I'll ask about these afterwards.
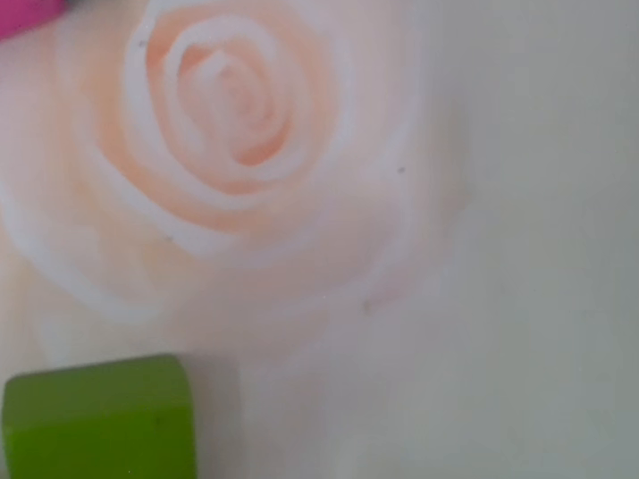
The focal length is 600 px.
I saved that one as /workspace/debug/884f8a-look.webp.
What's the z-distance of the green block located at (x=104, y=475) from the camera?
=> 0.092 metres.
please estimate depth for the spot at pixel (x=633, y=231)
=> 0.136 metres.
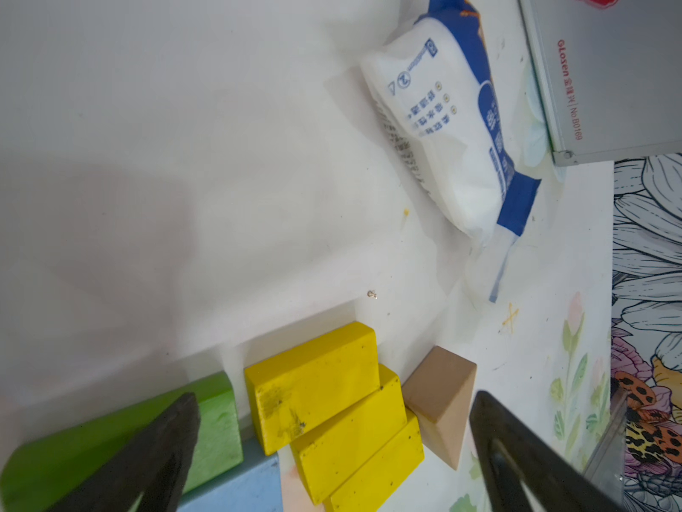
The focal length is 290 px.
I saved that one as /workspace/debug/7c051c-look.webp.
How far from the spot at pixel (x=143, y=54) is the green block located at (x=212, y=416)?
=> 0.119 metres.
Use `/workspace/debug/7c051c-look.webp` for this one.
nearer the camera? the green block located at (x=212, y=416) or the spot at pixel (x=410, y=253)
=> The green block located at (x=212, y=416).
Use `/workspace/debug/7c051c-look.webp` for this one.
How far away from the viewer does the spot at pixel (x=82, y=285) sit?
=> 0.091 metres.
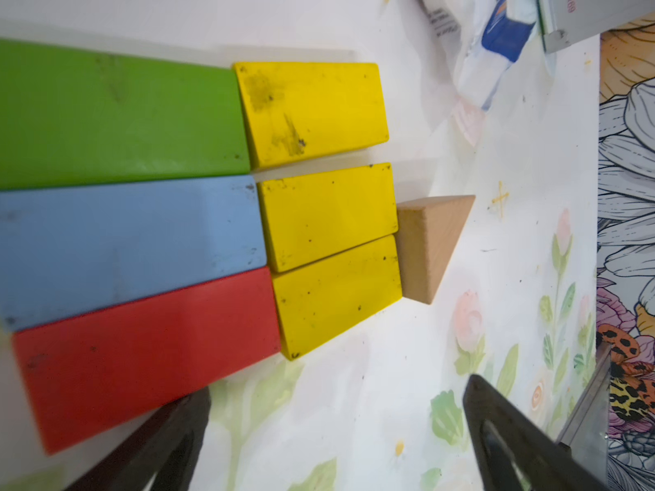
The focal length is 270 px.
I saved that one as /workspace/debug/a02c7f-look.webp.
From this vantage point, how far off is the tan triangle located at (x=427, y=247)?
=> 0.117 metres.
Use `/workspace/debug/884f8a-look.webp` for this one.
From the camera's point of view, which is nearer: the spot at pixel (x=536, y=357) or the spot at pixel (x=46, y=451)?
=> The spot at pixel (x=46, y=451).
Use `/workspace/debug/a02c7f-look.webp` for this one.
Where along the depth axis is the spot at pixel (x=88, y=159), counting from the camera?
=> 0.070 metres.
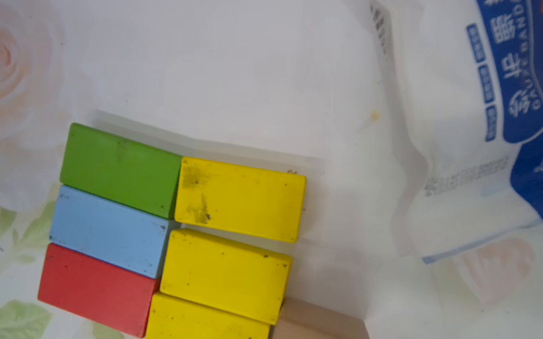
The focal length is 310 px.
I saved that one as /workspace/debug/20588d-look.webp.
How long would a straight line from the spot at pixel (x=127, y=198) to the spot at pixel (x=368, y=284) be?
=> 0.130 metres.
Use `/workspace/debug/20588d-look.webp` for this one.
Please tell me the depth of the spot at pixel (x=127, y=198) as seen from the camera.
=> 0.159 metres.
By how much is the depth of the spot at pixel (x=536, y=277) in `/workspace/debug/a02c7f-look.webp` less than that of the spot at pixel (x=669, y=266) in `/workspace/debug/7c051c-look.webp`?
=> 0.141 metres.
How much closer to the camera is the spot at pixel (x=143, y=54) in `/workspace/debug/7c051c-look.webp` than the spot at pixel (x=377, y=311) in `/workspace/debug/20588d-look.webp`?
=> 0.055 metres.
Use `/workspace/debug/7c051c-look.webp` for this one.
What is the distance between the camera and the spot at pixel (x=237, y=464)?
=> 0.113 metres.
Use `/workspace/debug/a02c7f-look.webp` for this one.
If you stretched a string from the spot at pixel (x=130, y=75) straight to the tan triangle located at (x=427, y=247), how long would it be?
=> 0.112 metres.
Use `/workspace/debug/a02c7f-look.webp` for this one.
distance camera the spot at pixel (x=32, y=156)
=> 0.065 metres.
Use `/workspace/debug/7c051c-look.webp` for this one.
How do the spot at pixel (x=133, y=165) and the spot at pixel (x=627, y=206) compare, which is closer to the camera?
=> The spot at pixel (x=133, y=165).
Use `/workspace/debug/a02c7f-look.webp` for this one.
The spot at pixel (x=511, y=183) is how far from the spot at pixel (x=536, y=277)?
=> 0.098 metres.
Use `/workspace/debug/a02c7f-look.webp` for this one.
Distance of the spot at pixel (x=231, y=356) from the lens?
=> 0.092 metres.
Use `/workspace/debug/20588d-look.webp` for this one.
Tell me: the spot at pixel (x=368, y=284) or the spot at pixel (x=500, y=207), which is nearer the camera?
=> The spot at pixel (x=500, y=207).
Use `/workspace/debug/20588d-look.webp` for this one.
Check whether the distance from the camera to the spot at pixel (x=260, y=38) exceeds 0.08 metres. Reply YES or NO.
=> YES.
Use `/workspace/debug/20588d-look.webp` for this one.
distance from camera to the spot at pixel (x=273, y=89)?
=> 0.165 metres.
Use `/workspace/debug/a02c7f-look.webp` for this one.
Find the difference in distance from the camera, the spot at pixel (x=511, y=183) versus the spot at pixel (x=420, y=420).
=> 0.040 metres.
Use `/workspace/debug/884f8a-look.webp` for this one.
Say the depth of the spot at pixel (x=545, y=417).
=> 0.142 metres.
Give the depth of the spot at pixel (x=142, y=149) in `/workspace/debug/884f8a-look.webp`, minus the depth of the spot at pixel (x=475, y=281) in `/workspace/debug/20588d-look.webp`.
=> -0.046 metres.
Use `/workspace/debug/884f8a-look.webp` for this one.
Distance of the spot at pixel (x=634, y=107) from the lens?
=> 0.128 metres.
